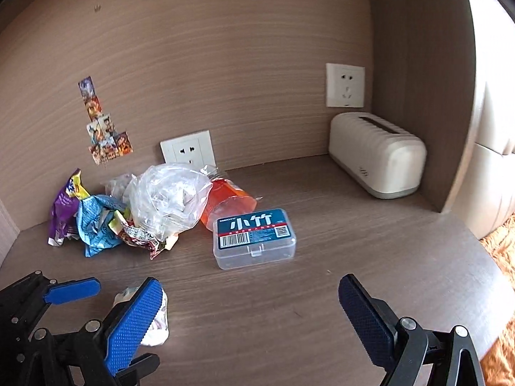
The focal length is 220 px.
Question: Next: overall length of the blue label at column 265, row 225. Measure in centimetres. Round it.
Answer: 7

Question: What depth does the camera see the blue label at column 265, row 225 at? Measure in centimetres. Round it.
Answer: 23

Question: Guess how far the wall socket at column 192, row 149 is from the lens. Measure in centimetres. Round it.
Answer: 35

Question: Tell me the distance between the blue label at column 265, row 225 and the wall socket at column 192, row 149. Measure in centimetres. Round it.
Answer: 21

